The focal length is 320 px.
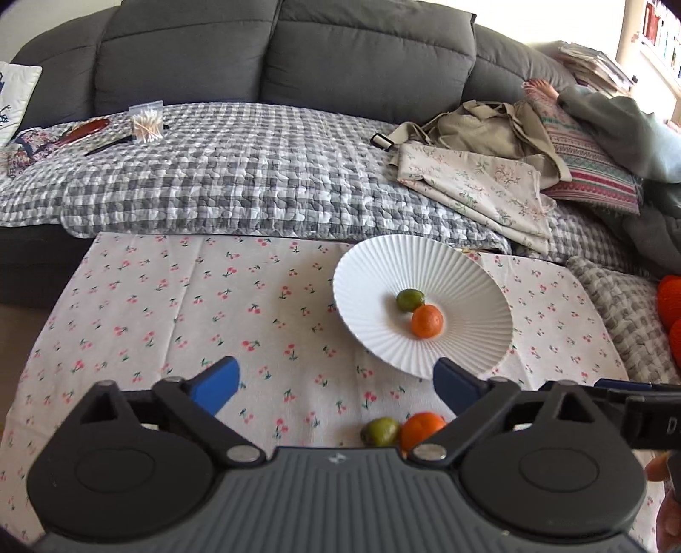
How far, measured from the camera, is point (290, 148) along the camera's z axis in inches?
20.00

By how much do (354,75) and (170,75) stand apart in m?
0.53

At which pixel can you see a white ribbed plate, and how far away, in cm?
(468,277), 38.8 cm

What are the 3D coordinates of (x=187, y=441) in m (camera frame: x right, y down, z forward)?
(-0.034, 0.035, 0.060)

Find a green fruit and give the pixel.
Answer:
[380, 431]

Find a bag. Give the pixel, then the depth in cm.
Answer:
[481, 123], 66.9 cm

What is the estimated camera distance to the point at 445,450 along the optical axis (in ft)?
0.20

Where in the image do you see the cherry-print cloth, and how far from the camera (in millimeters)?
(170, 306), 327 millimeters

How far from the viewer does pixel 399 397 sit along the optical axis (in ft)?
0.96

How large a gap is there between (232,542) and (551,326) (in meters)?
0.48

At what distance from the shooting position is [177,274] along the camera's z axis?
0.36 meters

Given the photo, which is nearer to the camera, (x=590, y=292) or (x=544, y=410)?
(x=544, y=410)

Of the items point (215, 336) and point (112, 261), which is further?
point (112, 261)

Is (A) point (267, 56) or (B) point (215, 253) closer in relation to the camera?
(B) point (215, 253)

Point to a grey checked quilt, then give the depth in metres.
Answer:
(234, 179), 0.425 metres

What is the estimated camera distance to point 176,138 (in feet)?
1.64

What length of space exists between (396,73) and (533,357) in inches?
30.27

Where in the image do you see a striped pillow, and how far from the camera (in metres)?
[588, 166], 0.521 metres

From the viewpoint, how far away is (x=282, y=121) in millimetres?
659

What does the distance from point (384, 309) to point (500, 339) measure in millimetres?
138

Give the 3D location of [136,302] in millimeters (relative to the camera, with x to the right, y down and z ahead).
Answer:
(-236, 20, 322)

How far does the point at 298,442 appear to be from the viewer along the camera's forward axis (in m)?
0.25

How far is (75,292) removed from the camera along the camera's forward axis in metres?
0.31
